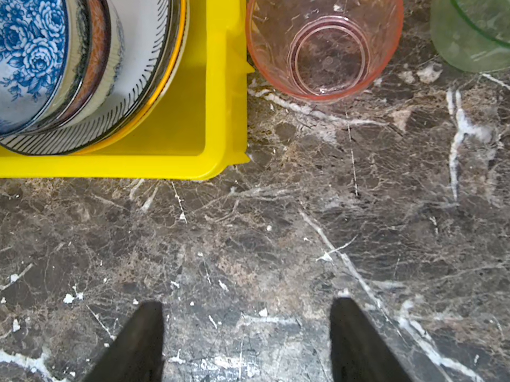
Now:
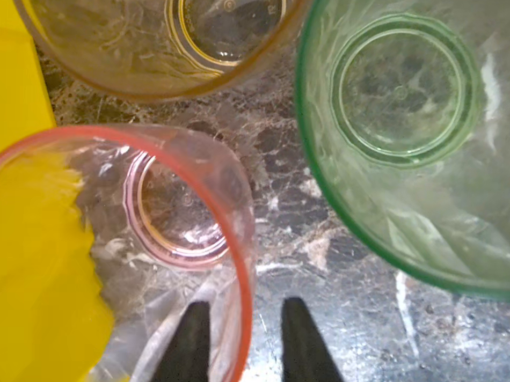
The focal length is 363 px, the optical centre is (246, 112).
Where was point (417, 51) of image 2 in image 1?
[496, 4]
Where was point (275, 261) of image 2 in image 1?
[370, 119]
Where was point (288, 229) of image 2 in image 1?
[384, 100]
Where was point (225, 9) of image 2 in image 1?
out of view
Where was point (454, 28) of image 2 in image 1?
out of view
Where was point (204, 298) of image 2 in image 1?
[317, 131]
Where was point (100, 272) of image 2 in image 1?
[250, 103]
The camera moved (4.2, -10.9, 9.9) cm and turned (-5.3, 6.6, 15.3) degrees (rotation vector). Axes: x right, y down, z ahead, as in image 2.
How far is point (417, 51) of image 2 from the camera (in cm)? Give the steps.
Match in image 1: (496, 4)
Lens distortion: small, but non-square pixels can throw off triangulation
Depth: about 16.1 cm
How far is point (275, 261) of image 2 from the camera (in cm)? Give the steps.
Match in image 1: (370, 119)
Lens distortion: small, but non-square pixels can throw off triangulation
Depth: about 17.6 cm
